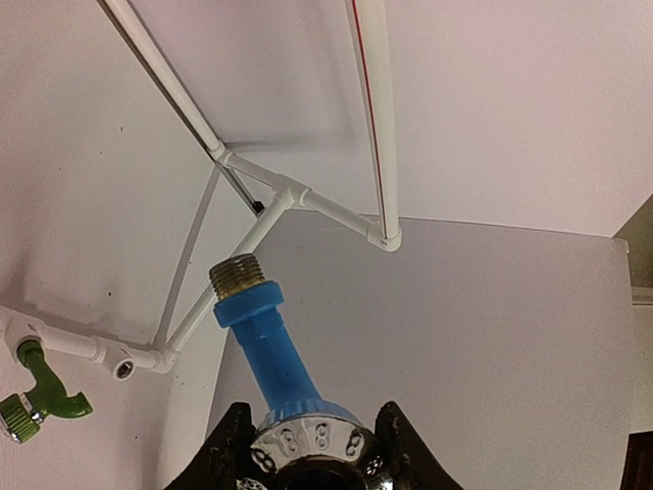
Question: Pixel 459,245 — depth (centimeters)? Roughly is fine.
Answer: 76 centimeters

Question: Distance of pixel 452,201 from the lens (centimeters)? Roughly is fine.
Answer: 71 centimeters

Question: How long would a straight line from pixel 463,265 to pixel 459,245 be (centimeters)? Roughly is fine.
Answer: 5 centimeters

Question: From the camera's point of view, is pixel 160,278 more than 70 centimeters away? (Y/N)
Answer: N

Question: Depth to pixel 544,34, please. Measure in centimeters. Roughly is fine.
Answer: 31 centimeters

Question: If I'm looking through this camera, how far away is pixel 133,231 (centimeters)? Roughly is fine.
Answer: 45 centimeters

